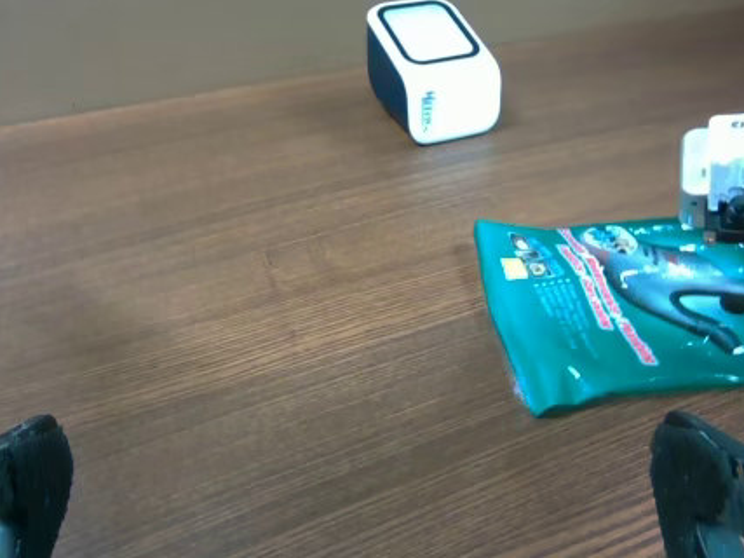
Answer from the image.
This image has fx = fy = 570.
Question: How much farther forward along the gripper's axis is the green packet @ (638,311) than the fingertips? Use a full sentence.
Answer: Only counting the approach direction, the green packet @ (638,311) is forward of the fingertip plane by 18.5cm.

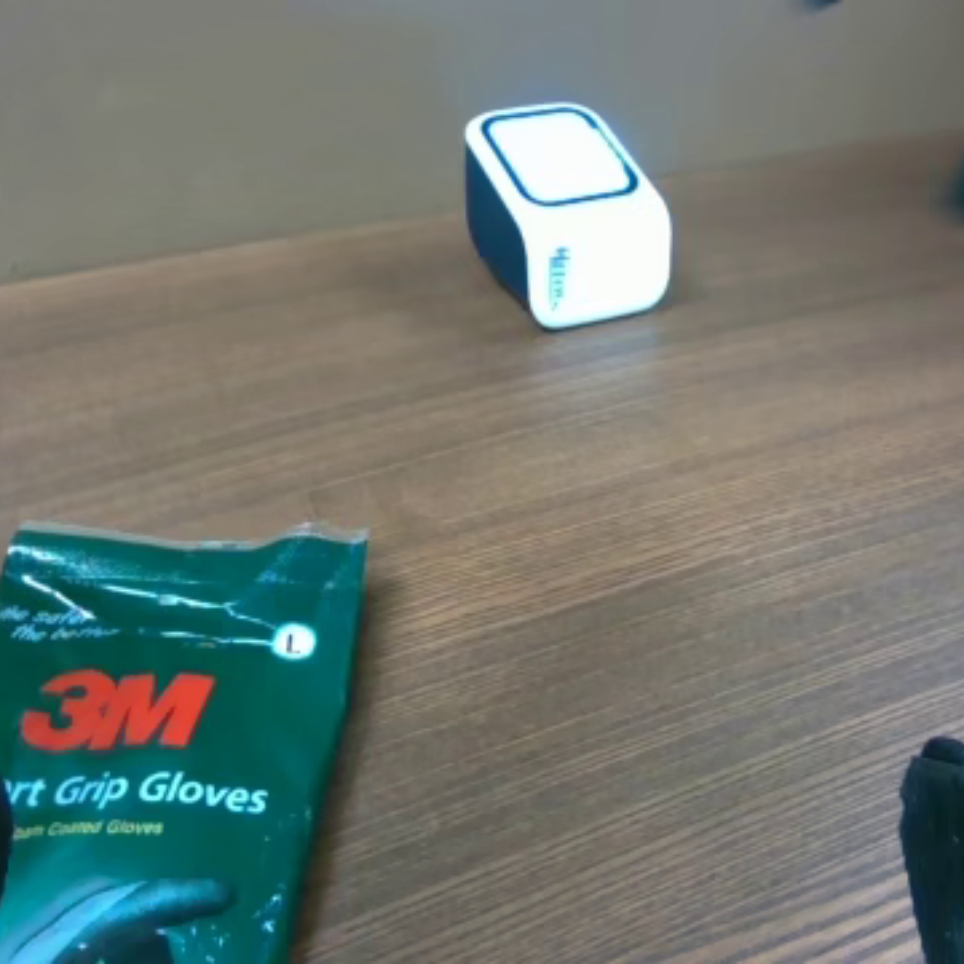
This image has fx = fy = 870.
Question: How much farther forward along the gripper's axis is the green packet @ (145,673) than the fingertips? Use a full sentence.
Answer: Only counting the approach direction, the green packet @ (145,673) is forward of the fingertip plane by 15.3cm.

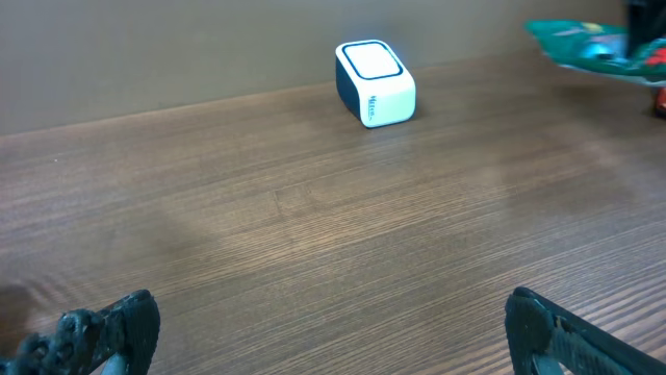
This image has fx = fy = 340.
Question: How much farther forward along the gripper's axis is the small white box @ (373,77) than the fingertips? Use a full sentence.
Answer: Only counting the approach direction, the small white box @ (373,77) is forward of the fingertip plane by 41.5cm.

